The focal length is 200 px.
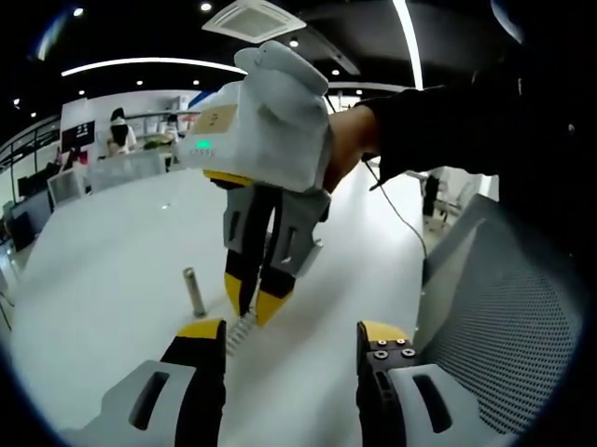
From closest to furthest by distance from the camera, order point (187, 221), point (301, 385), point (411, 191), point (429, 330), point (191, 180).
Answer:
point (301, 385) → point (429, 330) → point (187, 221) → point (191, 180) → point (411, 191)

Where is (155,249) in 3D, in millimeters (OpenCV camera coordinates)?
(-239, 31, 275)

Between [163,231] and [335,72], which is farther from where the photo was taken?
[335,72]

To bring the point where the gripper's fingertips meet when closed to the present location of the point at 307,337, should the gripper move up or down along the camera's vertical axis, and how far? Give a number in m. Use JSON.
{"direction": "down", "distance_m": 0.046}

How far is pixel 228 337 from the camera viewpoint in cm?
15.7

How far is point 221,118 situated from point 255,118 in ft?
0.053

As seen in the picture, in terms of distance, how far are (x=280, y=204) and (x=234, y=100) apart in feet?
0.272

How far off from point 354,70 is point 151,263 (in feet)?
15.338

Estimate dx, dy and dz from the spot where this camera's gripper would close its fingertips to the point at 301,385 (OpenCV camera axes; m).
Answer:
(0.001, 0.068, 0.011)

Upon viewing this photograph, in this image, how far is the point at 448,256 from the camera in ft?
0.880

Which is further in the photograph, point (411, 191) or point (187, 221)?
point (411, 191)

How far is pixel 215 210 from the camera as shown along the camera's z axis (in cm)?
44.9

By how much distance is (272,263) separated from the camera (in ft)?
0.477

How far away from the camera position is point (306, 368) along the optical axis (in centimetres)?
14.2

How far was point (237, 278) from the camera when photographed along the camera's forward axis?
161 mm

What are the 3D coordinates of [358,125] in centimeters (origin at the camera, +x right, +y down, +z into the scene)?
(5.3, -9.0, 14.5)

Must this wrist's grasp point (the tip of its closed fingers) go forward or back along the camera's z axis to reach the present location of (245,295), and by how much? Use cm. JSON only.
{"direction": "forward", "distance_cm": 5.2}

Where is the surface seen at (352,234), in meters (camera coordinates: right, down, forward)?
(0.114, 0.007, 0.391)

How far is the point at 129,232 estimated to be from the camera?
0.310m

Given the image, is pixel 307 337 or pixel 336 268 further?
pixel 336 268

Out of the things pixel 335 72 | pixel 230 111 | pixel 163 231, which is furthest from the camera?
pixel 335 72

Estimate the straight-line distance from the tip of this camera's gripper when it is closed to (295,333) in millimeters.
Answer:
75

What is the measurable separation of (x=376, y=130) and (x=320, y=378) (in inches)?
8.81

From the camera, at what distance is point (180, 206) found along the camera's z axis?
46.3 cm

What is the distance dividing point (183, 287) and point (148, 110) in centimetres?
489.1

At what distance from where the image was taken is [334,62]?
118.16 inches

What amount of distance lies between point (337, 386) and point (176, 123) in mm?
4898
